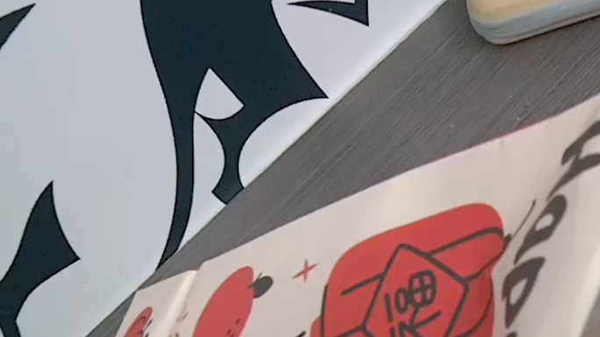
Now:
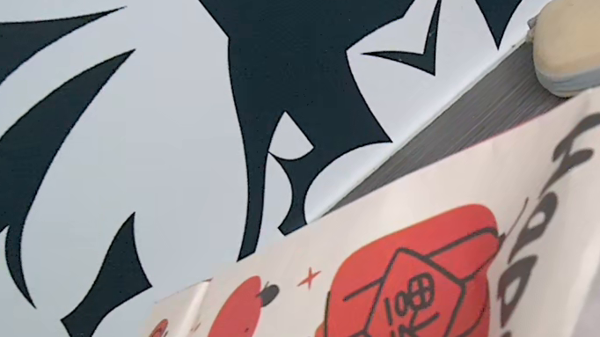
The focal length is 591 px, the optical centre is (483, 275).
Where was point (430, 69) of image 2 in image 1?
[363, 19]
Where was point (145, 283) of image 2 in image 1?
[72, 257]
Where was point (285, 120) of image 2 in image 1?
[210, 77]
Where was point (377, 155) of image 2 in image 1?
[313, 111]
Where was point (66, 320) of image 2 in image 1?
out of view
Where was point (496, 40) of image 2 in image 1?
out of view
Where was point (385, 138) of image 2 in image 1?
[320, 94]
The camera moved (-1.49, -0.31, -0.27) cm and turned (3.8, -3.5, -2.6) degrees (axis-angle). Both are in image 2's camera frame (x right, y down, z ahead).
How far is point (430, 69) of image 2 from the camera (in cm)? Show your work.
In image 1: (363, 19)
Lens distortion: small, but non-square pixels can throw off triangulation
Depth by eye ≈ 50.0 cm
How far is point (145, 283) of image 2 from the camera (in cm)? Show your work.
In image 1: (72, 257)
Lens distortion: small
Without the rotation = (72, 257) rotated by (-3.8, 3.5, 2.6) degrees = (124, 279)
Disparity in x = 124 − 145 = -21 px
Pixels from centre = 124 − 483 = -359 px
Depth = (focal length × move right − pixels from centre × move ahead) / disparity = (591 × (-1.49) − (-359) × (-0.27)) / (-21) = (-880.59 − 96.93) / (-21) = -977.52 / (-21) = 46.5 cm
